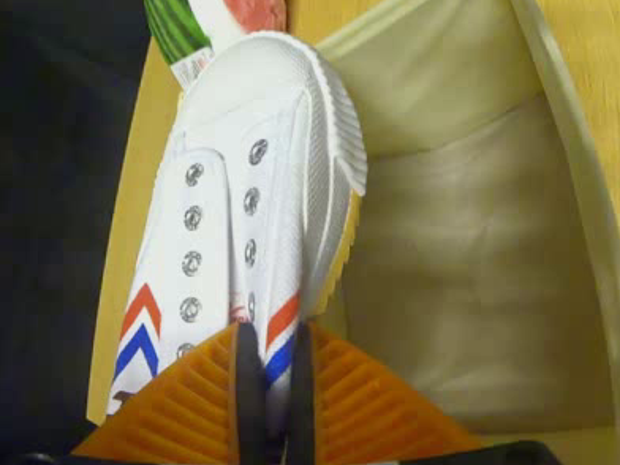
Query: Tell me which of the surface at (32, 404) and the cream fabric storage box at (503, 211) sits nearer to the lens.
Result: the cream fabric storage box at (503, 211)
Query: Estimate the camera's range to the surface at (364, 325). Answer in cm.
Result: 40.4 centimeters
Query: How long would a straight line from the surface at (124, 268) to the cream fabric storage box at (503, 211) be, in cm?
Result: 44.3 centimeters
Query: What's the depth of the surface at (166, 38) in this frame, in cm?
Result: 45.2 centimeters
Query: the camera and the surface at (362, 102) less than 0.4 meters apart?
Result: yes
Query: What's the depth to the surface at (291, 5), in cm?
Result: 50.6 centimeters
